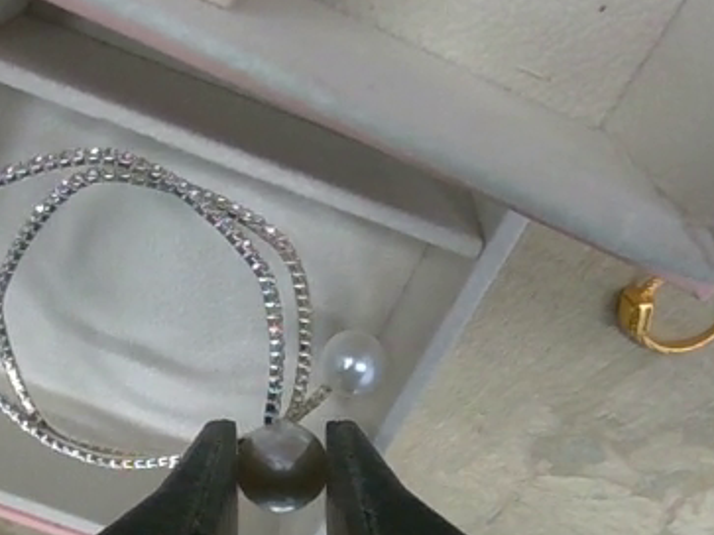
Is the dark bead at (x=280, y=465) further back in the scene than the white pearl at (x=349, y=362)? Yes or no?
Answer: no
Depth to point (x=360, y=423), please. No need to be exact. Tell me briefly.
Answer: 16 centimeters, roughly.
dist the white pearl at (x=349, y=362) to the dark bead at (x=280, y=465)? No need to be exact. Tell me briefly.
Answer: Around 3 centimeters.
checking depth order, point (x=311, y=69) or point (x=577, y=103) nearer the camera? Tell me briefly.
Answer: Point (x=311, y=69), it seems.
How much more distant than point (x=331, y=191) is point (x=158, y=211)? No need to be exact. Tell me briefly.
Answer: Roughly 3 centimeters.
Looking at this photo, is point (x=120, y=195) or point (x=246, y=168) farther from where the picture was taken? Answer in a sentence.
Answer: Point (x=120, y=195) is deeper.
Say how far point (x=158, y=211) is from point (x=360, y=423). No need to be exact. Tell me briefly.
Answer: Straight line: 6 centimeters.
